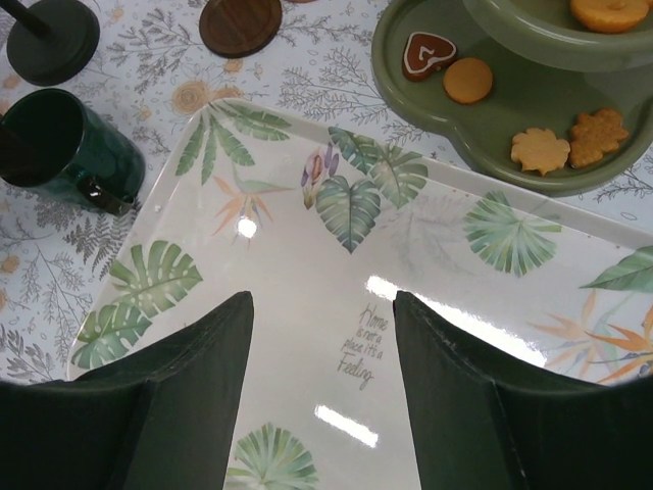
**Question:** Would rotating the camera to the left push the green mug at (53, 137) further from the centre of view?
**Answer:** No

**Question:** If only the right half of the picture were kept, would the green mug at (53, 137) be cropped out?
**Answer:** Yes

